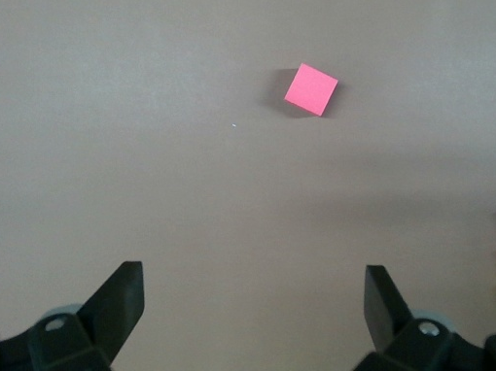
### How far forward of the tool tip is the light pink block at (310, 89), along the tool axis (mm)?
Estimated 407 mm.

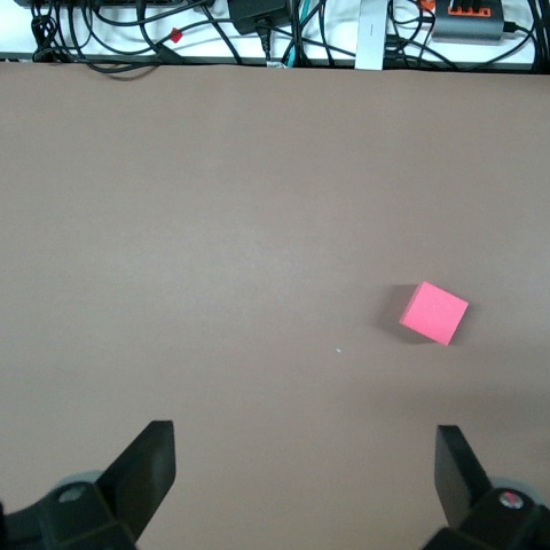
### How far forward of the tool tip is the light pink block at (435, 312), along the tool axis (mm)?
Estimated 379 mm.

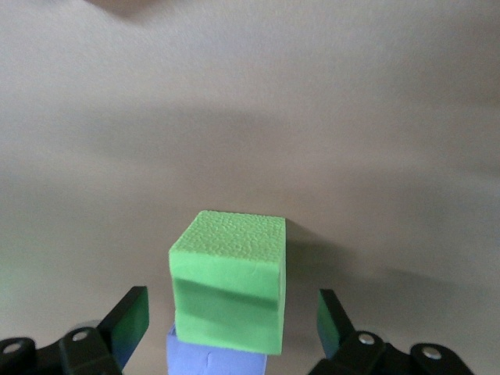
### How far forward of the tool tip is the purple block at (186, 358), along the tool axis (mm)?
Estimated 12 mm.

